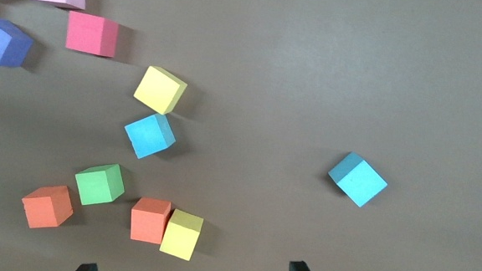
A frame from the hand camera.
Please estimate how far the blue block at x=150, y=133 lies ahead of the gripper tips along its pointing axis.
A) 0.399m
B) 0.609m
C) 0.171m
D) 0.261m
A)
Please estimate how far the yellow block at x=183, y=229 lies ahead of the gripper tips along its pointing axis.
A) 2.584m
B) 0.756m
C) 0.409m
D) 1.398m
C)
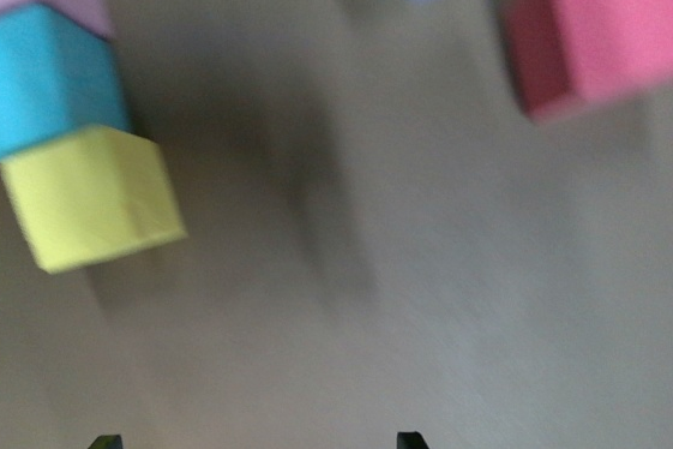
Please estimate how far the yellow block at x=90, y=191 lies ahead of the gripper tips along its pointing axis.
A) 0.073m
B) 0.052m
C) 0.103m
A)
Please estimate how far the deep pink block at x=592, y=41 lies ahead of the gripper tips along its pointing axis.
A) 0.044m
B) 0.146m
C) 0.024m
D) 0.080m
A)
